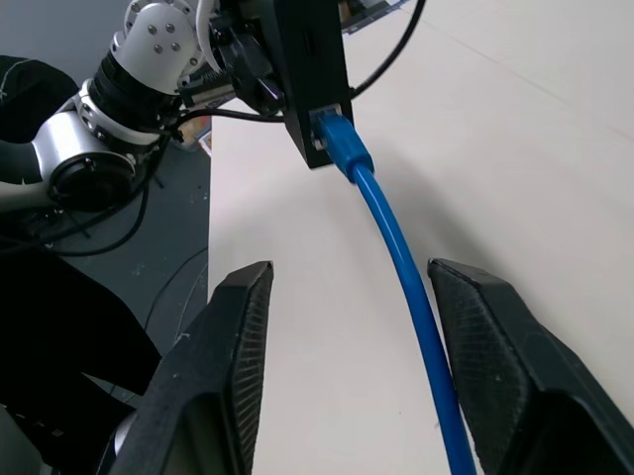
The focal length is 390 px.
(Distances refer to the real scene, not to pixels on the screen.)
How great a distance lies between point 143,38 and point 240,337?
0.250 m

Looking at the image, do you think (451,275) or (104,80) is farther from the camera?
(104,80)

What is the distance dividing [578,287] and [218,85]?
0.795ft

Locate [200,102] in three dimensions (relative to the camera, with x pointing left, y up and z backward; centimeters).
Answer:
(5.5, 6.9, -19.9)

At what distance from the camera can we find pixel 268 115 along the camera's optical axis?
0.507 feet

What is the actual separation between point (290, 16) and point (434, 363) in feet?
0.349

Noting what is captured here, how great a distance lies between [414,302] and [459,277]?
0.037ft

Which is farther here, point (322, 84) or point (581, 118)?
point (581, 118)

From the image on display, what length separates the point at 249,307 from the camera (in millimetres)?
72

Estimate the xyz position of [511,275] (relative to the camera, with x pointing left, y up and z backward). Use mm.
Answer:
(-138, -26, -264)

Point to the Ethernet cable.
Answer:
(395, 257)

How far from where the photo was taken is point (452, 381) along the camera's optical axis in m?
0.081

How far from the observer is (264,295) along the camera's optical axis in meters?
0.087

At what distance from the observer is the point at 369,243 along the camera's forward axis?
0.336m

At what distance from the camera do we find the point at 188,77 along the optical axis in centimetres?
27.0

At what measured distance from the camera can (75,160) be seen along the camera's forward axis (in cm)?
28.4

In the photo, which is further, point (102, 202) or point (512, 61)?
point (512, 61)

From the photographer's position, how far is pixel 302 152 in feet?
0.482
